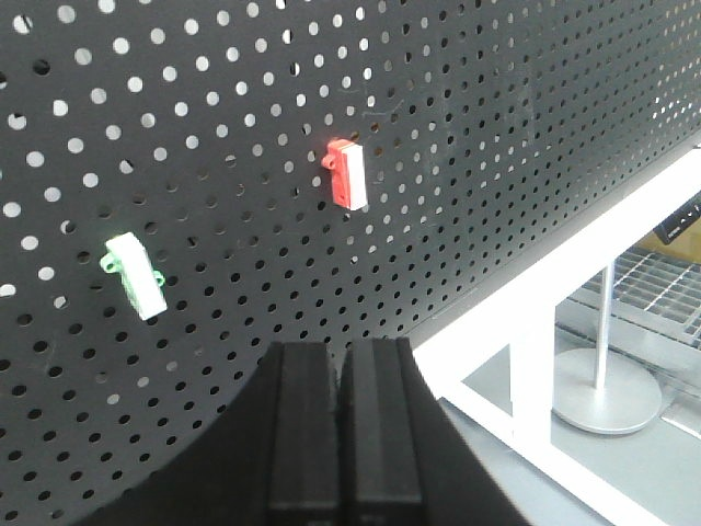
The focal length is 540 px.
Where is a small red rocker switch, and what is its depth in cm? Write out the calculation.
Position in the image: (347, 174)
Endpoints: (340, 138), (346, 209)
Apparent size = √((346 − 340)² + (209 − 138)²) = 71 px
Physical size ≈ 4.0 cm
Depth = focal length × physical size / apparent size = 540 × 4.0 / 71 = 30.4 cm
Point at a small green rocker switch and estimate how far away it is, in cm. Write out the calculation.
Position in the image: (137, 275)
Endpoints: (109, 240), (164, 310)
Apparent size = √((164 − 109)² + (310 − 240)²) = 89 px
Physical size ≈ 4.1 cm
Depth = focal length × physical size / apparent size = 540 × 4.1 / 89 = 24.9 cm
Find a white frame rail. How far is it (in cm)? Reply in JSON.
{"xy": [570, 275], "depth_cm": 49.5}
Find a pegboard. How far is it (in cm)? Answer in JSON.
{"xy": [438, 144], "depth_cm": 36.6}
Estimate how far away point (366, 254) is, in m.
0.358
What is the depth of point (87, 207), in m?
0.240
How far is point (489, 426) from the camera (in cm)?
127.7
